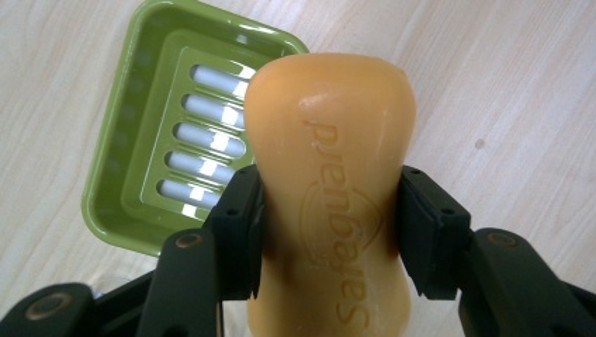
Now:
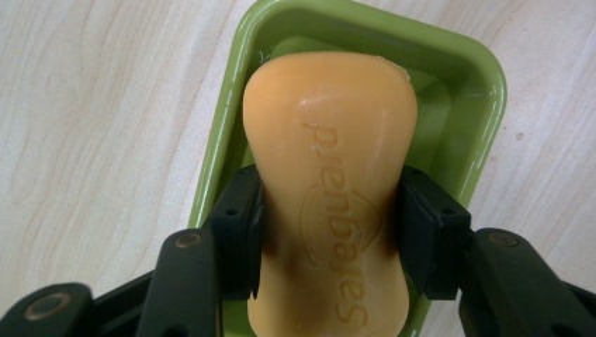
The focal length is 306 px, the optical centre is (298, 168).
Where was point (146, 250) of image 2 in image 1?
[72, 190]
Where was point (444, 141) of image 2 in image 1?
hidden
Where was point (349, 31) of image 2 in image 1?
[212, 26]
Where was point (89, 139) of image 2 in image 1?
[28, 100]
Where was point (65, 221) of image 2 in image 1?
[4, 165]
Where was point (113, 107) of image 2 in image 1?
[49, 76]
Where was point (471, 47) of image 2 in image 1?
[286, 38]
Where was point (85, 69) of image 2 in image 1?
[27, 46]
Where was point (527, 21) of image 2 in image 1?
[356, 29]
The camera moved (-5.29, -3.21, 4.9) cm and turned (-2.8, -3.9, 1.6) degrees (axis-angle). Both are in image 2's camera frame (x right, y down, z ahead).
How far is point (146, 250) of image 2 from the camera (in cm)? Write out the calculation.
In image 1: (72, 190)
Lens distortion: small
Corrected for the turn = (72, 190) rotated by (2.8, 3.9, -1.6) degrees = (104, 180)
Shift in y = 180 - 250 = -70 px
Pixels from centre = 180 - 168 = 12 px
Depth = (focal length * move down - pixels from centre * move ahead) / shift = (306 * (-3.21) - 12 * 4.9) / (-70) = (-982.26 - 58.8) / (-70) = -1041.06 / (-70) = 14.9 cm
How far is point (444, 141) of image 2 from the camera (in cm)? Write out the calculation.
In image 1: hidden, so can't triangulate
Depth ~ 11.7 cm
